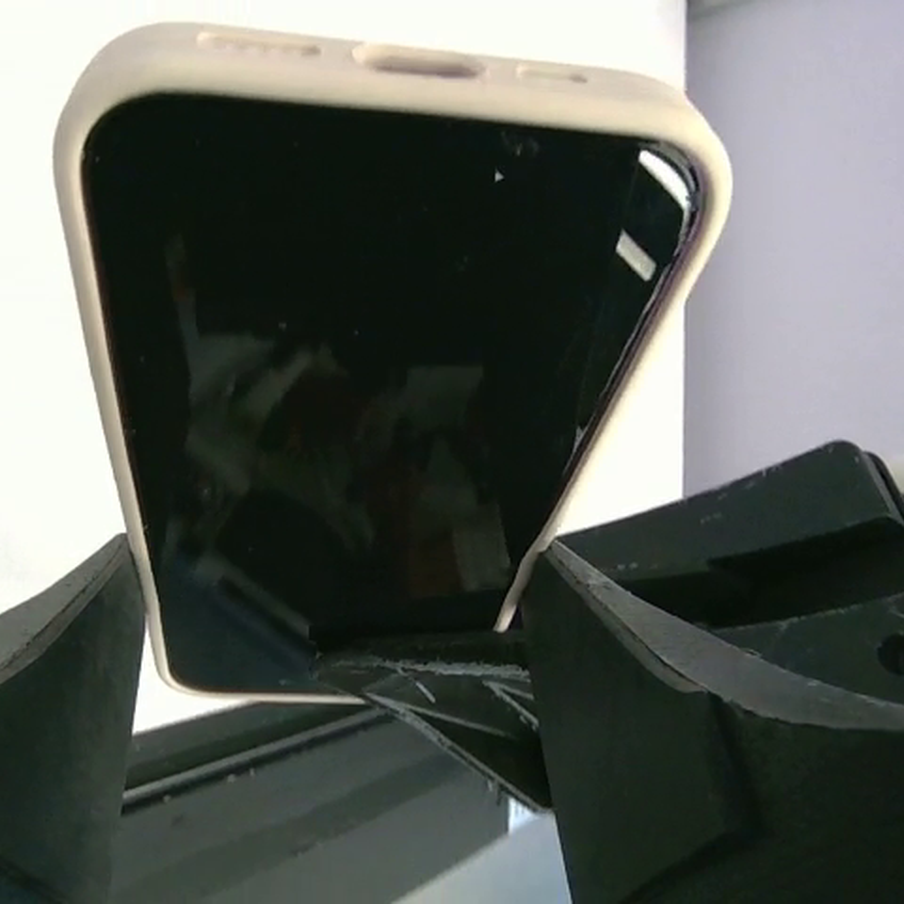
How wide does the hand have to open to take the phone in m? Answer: 0.077 m wide.
